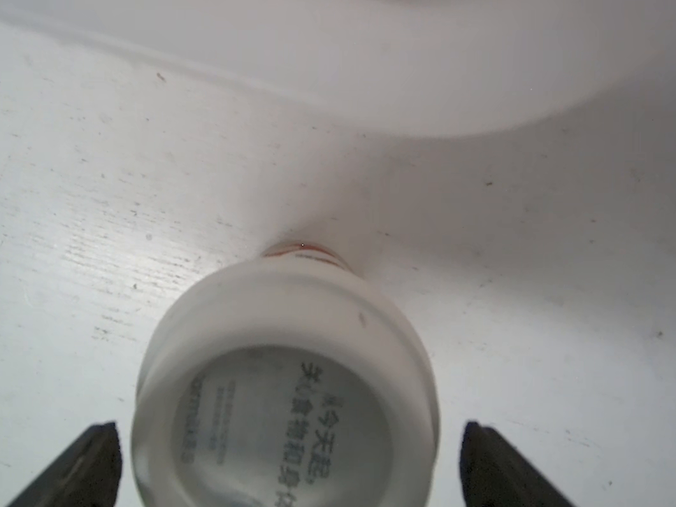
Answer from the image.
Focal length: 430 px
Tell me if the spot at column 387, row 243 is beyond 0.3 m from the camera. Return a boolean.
False
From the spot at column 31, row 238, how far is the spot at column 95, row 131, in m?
0.049
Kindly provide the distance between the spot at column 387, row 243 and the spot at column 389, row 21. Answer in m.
0.072
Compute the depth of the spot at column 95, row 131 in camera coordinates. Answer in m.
0.145
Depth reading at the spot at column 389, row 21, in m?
0.141
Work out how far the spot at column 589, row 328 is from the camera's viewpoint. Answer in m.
0.175
